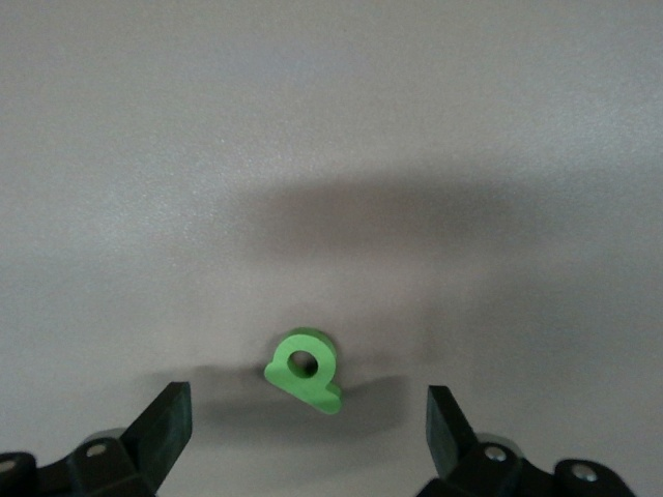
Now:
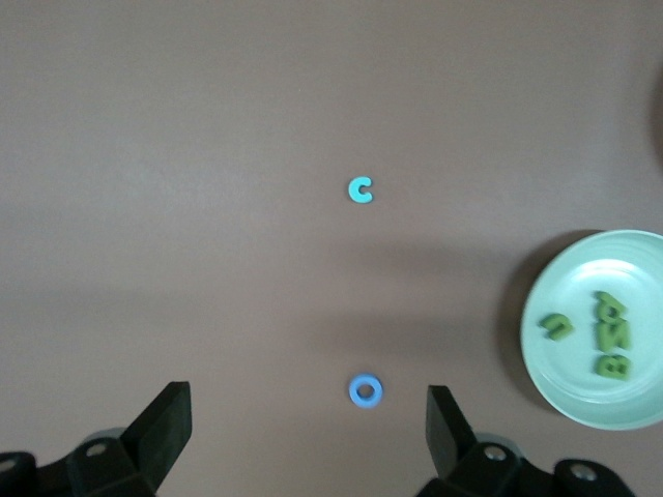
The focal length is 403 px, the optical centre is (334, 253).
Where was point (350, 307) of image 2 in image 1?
out of view
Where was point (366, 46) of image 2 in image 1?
out of view
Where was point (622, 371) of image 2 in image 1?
out of view
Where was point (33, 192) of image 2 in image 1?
out of view
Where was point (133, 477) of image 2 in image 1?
on the gripper
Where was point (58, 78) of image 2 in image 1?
out of view
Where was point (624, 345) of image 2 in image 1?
out of view
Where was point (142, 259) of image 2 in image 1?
[277, 219]
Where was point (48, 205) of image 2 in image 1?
[16, 144]
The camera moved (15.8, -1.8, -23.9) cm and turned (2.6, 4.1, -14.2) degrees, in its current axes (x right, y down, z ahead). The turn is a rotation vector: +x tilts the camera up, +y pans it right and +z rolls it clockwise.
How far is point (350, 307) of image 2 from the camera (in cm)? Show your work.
Same point in image 1: out of view, so can't triangulate
Estimated depth: about 40.1 cm
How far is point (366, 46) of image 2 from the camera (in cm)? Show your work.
Same point in image 1: out of view, so can't triangulate
Estimated depth: about 38.3 cm
